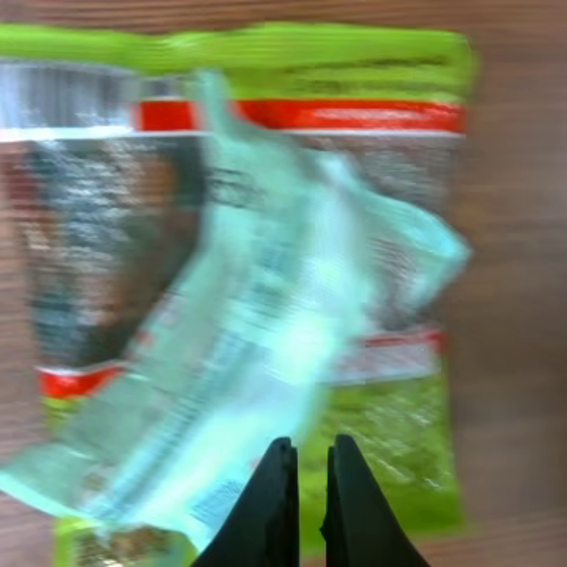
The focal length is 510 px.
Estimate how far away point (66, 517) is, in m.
0.15
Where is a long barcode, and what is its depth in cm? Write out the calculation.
Position in the image: (51, 96)
Edges: (58, 62), (58, 136)
Size in the image = 136 − 62 = 74 px
Actual size ≈ 2.0 cm
Depth = focal length × actual size / size in the image = 510 × 2.0 / 74 = 13.8 cm
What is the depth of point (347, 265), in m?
0.14
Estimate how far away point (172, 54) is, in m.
0.15
